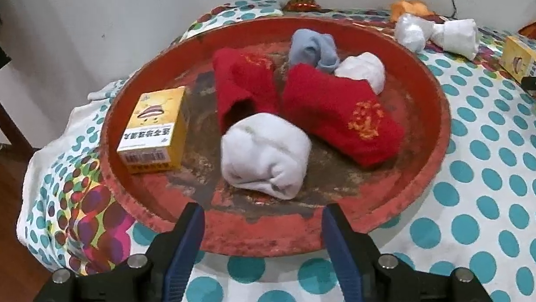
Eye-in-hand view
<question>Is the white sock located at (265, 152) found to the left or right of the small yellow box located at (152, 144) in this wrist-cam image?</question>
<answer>right</answer>
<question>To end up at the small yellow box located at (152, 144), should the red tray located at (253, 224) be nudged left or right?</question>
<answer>left</answer>
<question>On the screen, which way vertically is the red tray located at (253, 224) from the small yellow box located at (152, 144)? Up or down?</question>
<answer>down</answer>
